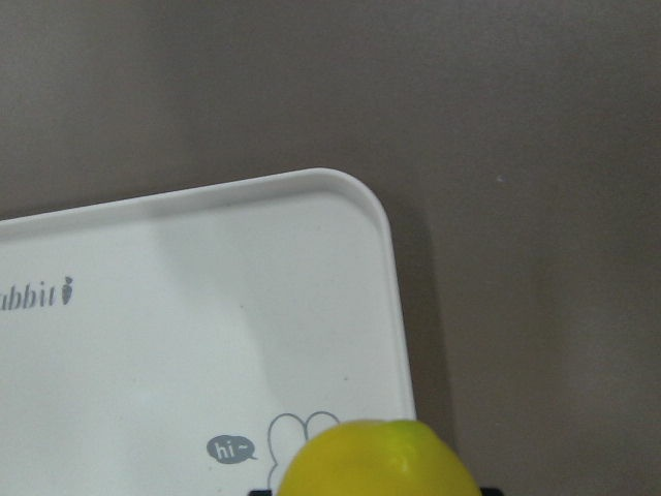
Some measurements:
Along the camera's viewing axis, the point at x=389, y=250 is 220 millimetres out.
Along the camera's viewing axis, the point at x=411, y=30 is 224 millimetres out.
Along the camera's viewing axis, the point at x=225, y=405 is 260 millimetres out.
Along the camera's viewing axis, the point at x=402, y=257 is 232 millimetres out.
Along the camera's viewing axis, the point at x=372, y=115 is 231 millimetres out.
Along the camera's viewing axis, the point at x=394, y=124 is 229 millimetres out.
